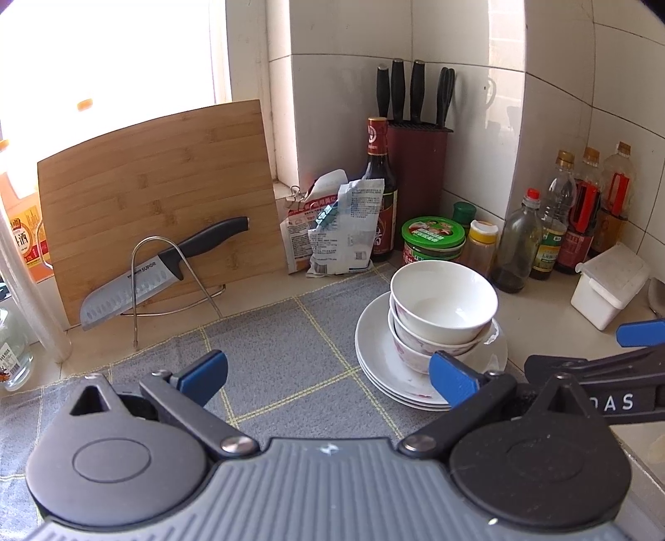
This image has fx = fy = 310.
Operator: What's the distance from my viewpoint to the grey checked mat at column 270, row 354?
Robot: Close to 377 mm.
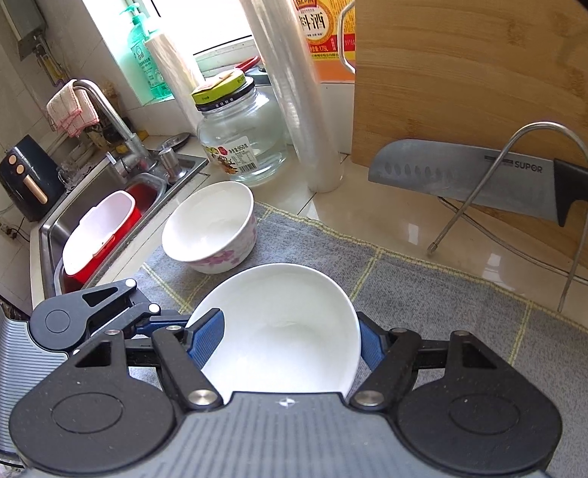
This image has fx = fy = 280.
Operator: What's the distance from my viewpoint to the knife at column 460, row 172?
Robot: Close to 187 mm.
